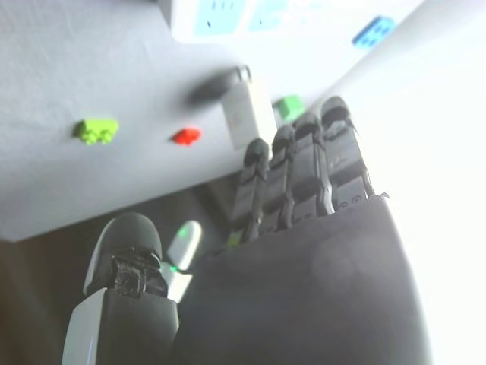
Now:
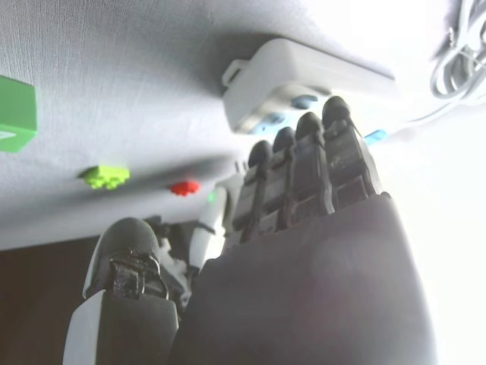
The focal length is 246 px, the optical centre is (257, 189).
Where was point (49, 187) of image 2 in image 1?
[54, 152]
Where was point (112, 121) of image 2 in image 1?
[63, 59]
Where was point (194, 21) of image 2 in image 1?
out of view
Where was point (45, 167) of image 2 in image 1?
[35, 129]
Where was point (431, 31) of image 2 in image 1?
out of view
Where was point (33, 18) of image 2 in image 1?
out of view
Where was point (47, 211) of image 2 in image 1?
[69, 181]
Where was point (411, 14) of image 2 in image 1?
out of view
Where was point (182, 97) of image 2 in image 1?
[116, 11]
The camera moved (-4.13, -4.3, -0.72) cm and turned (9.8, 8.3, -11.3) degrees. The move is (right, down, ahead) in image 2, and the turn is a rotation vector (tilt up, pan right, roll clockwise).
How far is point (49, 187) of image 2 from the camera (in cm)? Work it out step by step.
In image 1: (54, 152)
Lens distortion: small
Corrected for the turn = (54, 152) rotated by (-9.8, -8.3, 11.3) degrees = (2, 145)
Shift in x = 2 - 49 = -47 px
Pixels from centre = 2 - 257 = -255 px
Depth = (focal length · move right - pixels from centre · move ahead) / shift = (246 · (-4.13) - (-255) · (-0.72)) / (-47) = (-1015.98 - 183.6) / (-47) = -1199.58 / (-47) = 25.5 cm
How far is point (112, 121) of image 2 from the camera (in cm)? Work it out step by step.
In image 1: (63, 59)
Lens distortion: small
Corrected for the turn = (63, 59) rotated by (-9.8, -8.3, 11.3) degrees = (47, 58)
Shift in x = 47 - 112 = -65 px
Pixels from centre = 47 - 257 = -210 px
Depth = (focal length · move right - pixels from centre · move ahead) / shift = (246 · (-4.13) - (-210) · (-0.72)) / (-65) = (-1015.98 - 151.2) / (-65) = -1167.18 / (-65) = 18.0 cm
